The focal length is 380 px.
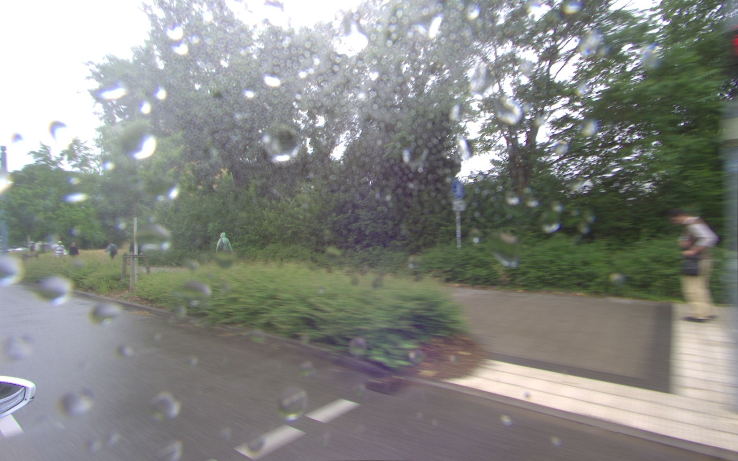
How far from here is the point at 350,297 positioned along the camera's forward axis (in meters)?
5.47

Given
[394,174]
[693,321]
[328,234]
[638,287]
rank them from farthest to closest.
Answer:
[394,174], [328,234], [638,287], [693,321]

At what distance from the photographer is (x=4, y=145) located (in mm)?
24487

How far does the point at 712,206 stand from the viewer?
8.67m

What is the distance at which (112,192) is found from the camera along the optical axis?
425 inches

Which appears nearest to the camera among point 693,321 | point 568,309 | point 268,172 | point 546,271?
point 693,321

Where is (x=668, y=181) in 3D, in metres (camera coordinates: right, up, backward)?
(8.56, 1.53, -10.80)

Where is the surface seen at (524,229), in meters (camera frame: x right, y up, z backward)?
(4.33, 0.23, -10.51)

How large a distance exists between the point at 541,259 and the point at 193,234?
18.8 meters

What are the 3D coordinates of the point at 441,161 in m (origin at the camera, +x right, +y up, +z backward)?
(3.07, 3.12, -15.98)

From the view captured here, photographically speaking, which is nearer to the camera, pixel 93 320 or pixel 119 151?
pixel 93 320

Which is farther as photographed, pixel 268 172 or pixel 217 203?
pixel 268 172

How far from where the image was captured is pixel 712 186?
8.16 meters

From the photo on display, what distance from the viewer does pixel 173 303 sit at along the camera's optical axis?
26.5 feet

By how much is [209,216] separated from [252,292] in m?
16.3

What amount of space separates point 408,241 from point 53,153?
56.9 meters

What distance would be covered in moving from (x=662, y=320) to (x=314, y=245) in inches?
461

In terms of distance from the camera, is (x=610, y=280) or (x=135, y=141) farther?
(x=135, y=141)

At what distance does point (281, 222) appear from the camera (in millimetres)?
17115

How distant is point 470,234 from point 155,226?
27.6m

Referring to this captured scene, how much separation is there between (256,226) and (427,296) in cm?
1461

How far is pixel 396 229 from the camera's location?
14.1 m

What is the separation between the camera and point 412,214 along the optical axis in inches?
555
